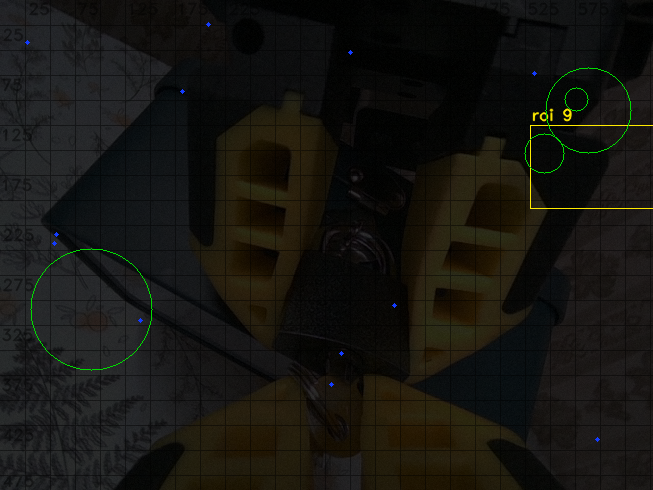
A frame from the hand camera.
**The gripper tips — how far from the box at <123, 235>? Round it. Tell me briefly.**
About 7 centimetres straight-line.

